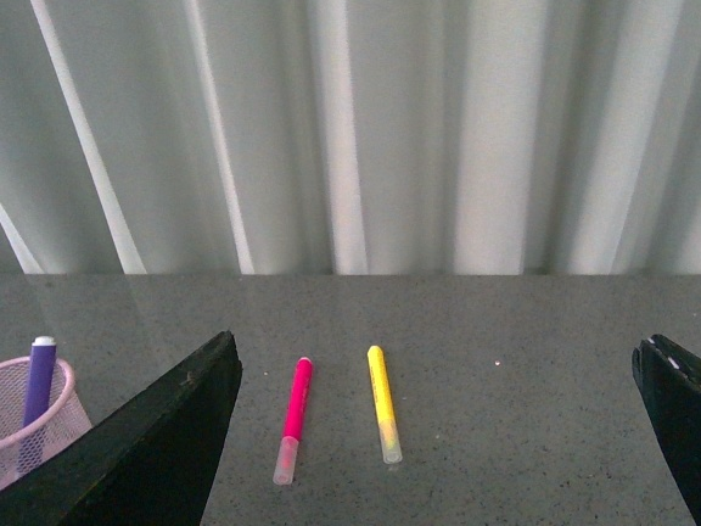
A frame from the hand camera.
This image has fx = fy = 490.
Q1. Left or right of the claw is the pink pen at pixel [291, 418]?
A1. left

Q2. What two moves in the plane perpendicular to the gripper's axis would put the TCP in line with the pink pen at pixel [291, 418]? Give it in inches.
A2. 3.8 to the left and 11.2 down

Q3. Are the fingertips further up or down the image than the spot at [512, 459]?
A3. up

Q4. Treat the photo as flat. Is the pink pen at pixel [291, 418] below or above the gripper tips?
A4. below

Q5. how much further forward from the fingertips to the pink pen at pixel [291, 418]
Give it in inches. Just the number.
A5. 8.6

